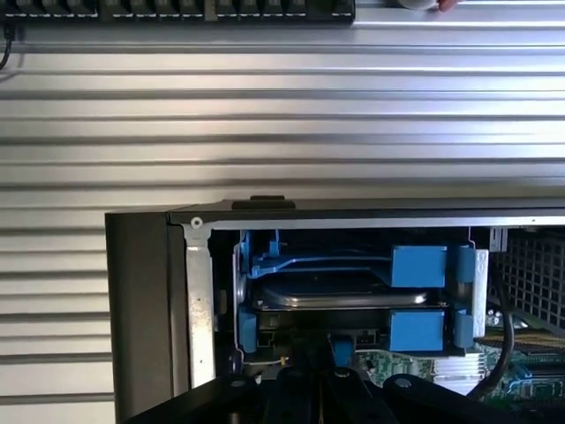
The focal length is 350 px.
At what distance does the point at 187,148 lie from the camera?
31.7cm

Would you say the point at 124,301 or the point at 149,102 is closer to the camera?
the point at 124,301

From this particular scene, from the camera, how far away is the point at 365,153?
32.3 centimetres

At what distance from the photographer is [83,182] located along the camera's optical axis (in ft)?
1.04

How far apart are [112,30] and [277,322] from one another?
293 millimetres

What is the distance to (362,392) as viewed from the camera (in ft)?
0.30

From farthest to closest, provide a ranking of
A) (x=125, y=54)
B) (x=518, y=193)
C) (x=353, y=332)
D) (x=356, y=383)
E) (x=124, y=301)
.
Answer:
(x=518, y=193) → (x=125, y=54) → (x=353, y=332) → (x=124, y=301) → (x=356, y=383)

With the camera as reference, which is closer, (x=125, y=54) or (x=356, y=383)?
(x=356, y=383)

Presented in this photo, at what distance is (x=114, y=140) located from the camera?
12.38 inches

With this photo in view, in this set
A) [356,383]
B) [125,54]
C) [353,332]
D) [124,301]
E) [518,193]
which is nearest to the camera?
[356,383]

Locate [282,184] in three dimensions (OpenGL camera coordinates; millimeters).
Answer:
(1, 30, -323)

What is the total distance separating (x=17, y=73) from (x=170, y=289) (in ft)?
0.95

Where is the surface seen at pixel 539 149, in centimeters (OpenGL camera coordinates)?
(24.6, 6.3, -32.7)

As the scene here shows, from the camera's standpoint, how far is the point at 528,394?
0.32 metres

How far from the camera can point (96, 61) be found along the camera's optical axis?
1.010 feet

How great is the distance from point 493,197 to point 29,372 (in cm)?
47.3

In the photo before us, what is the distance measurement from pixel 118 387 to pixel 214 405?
0.09 m

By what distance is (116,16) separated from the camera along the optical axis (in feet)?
0.93

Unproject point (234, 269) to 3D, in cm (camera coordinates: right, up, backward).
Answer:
(-2.3, -2.6, -16.6)

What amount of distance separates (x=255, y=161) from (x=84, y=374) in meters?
0.26

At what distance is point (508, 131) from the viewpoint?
325 mm

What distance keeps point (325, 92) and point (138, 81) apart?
0.557ft

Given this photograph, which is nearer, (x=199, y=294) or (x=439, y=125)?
(x=199, y=294)
